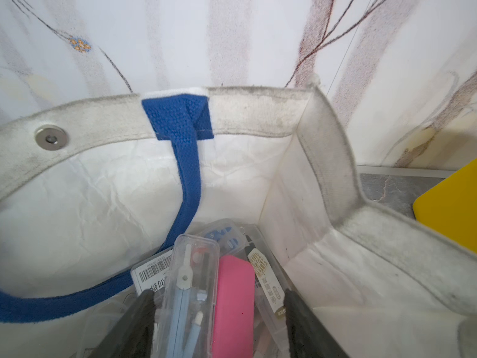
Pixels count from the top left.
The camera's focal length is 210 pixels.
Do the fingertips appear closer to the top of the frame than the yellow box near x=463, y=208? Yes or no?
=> no
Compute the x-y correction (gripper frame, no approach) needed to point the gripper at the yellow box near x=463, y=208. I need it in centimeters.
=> right: 31.5cm; down: 5.9cm
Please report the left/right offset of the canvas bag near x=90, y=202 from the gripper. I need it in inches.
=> left: 3.8in
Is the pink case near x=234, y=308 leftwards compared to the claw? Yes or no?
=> no
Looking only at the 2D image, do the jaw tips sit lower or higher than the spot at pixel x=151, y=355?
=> higher
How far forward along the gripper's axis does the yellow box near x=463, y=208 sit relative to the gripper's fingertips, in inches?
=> 6.3in
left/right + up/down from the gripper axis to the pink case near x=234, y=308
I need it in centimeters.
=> right: 1.3cm; down: 9.8cm
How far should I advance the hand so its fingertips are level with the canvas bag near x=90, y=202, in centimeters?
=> 6.8cm
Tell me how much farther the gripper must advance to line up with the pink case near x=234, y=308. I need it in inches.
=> 2.4in
